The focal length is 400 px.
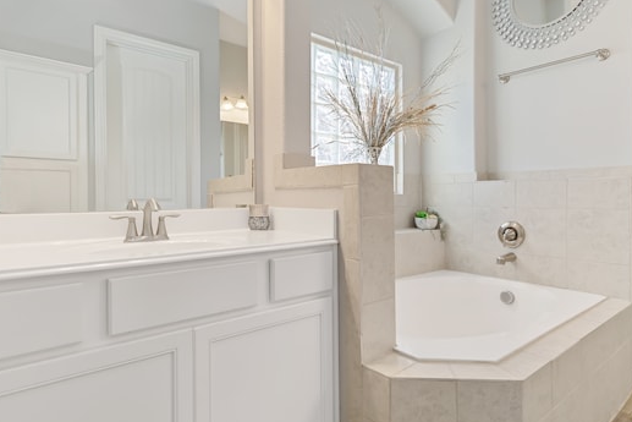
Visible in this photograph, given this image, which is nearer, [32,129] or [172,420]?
[172,420]

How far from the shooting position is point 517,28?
2555 mm

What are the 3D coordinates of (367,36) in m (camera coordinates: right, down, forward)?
(0.34, -1.14, 2.63)

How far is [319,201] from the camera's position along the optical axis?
1.54 metres

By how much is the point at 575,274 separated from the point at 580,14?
149 cm

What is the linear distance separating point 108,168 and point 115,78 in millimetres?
334

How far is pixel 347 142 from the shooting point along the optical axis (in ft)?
8.31

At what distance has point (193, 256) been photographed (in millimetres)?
1099

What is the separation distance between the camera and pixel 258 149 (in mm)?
1896

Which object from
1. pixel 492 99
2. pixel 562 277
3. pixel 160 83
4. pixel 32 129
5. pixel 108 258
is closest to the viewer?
pixel 108 258

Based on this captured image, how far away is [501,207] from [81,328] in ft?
7.64

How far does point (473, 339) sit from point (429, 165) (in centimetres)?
165

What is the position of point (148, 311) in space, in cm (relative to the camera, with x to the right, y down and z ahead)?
(-43, 26, 103)

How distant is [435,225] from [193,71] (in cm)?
185

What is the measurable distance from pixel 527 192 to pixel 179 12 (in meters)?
2.08

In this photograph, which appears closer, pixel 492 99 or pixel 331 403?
pixel 331 403

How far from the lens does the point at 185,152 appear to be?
1.72 meters

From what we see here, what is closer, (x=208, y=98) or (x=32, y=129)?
(x=32, y=129)

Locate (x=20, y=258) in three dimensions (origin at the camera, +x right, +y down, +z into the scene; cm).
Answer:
(-75, 12, 103)

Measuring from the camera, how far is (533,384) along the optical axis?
1243mm

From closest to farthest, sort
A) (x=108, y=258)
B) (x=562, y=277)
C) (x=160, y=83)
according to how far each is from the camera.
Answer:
(x=108, y=258) < (x=160, y=83) < (x=562, y=277)

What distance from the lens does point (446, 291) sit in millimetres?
2447

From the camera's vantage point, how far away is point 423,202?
2951 mm
